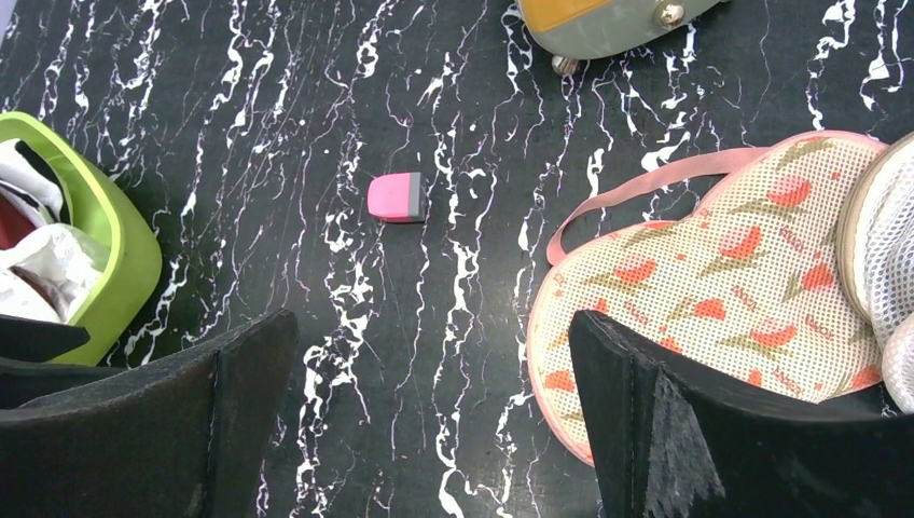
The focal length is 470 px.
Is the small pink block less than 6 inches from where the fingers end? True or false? false
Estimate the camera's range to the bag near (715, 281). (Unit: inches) 13.1 inches
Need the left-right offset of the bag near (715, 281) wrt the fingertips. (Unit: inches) 7.7 inches to the right
